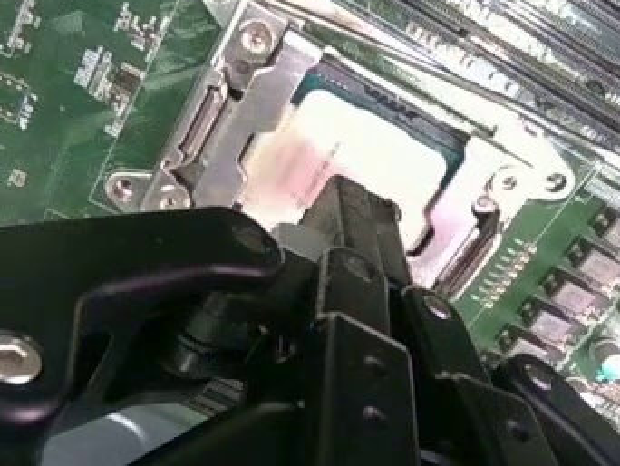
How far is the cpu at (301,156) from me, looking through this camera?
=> The depth is 0.174m.
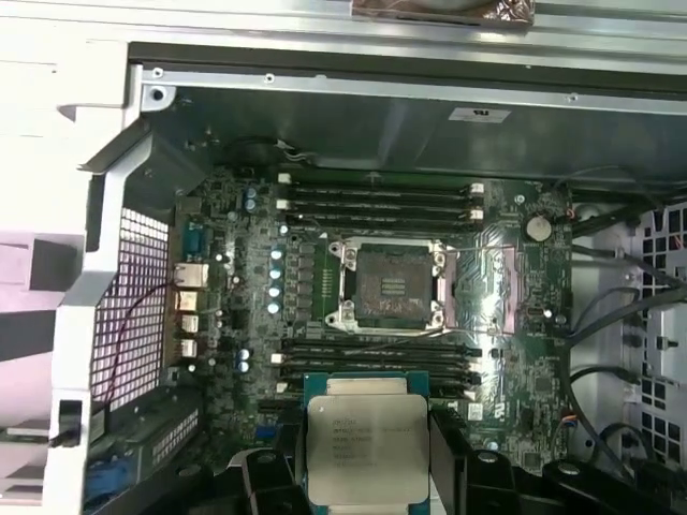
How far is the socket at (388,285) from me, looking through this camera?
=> The depth is 0.332m.
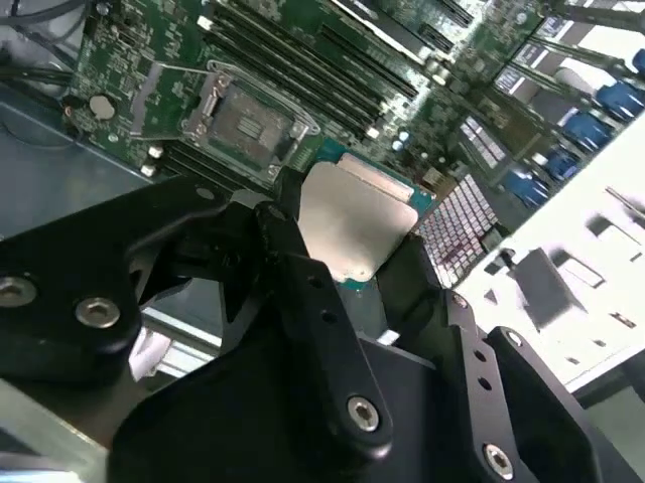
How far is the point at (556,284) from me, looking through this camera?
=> The depth is 0.294m.
